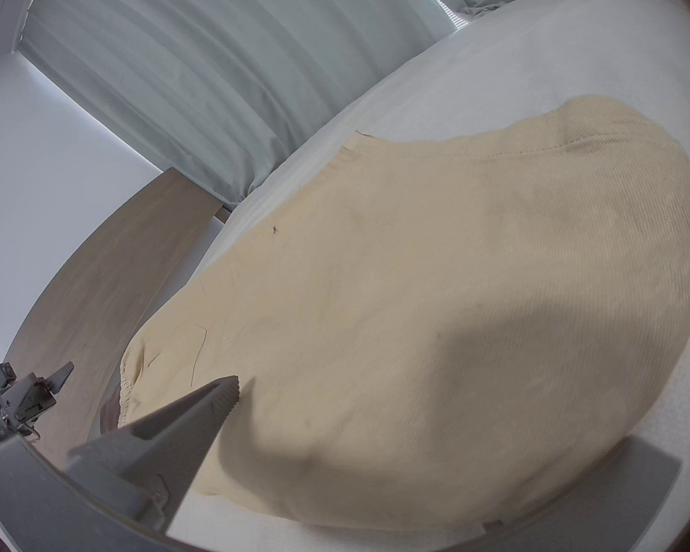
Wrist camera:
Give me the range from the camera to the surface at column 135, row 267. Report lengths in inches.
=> 26.5
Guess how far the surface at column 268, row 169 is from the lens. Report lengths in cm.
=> 100.3
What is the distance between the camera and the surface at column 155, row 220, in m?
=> 0.801
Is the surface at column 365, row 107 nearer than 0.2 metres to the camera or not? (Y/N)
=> N.
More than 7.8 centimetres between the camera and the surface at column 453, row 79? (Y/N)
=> Y.
